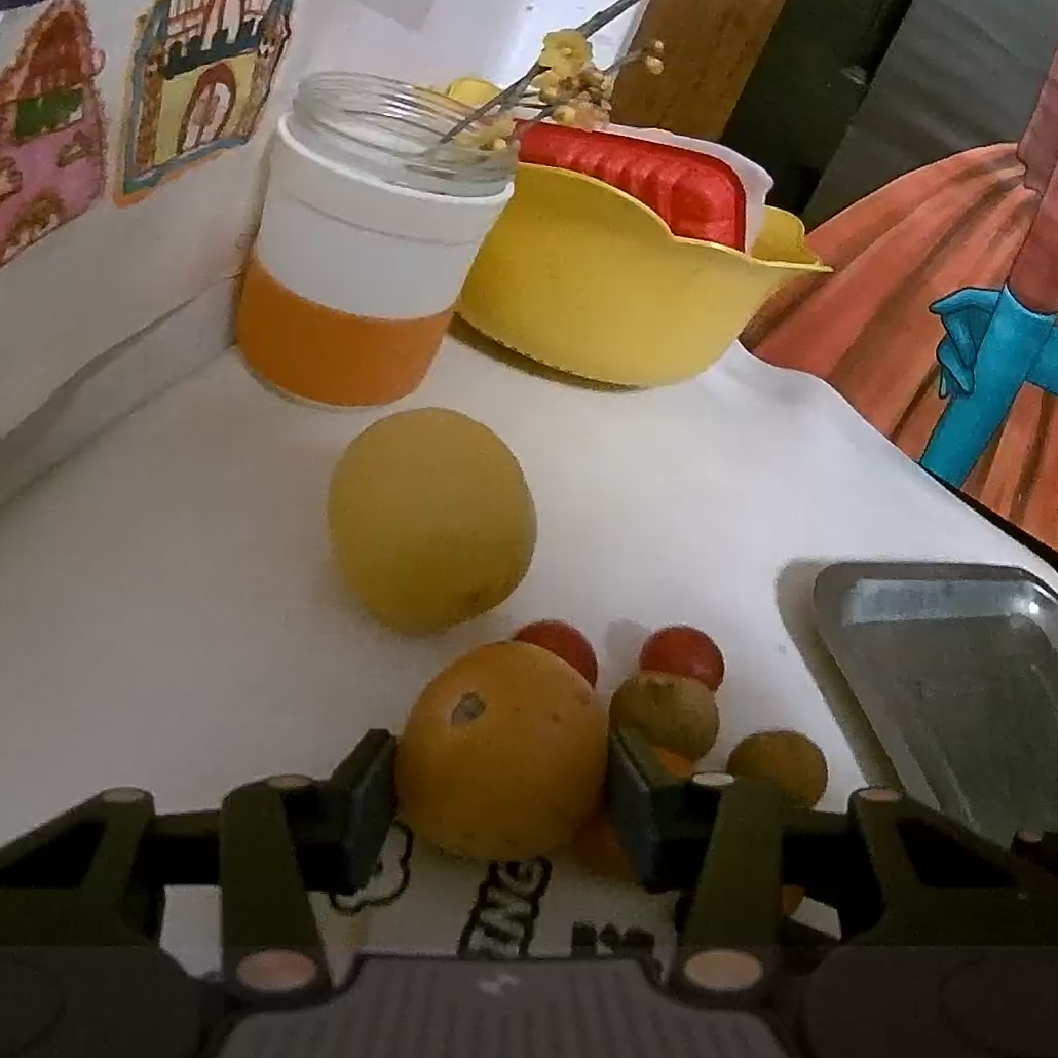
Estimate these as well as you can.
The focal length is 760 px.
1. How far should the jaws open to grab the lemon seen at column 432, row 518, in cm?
roughly 5.2 cm
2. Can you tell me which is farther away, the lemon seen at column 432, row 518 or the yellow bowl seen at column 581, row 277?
the yellow bowl
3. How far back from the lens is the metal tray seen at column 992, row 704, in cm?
roughly 27.7 cm
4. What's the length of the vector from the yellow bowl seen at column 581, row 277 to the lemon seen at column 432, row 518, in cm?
roughly 15.2 cm
